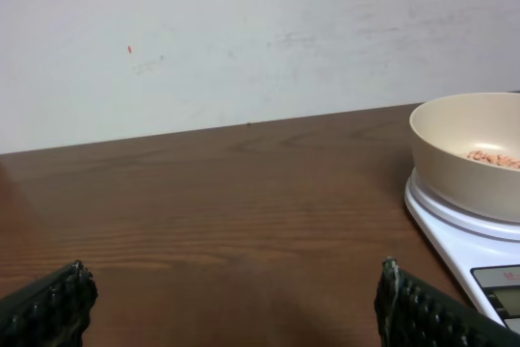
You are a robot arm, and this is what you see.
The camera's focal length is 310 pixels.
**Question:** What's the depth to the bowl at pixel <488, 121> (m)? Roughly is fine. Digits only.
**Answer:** 0.33

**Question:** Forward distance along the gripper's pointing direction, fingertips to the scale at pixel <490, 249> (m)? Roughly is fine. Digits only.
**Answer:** 0.13

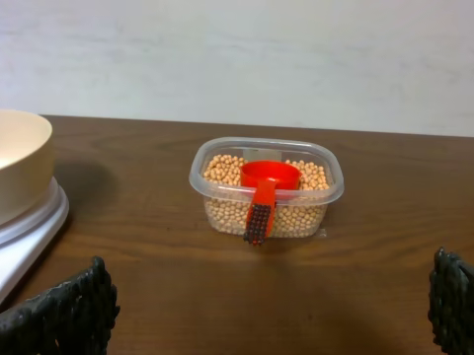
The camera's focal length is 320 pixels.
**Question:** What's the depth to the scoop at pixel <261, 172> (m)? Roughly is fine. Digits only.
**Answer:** 0.36

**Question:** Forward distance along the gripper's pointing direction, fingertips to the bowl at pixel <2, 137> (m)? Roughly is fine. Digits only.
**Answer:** 0.26

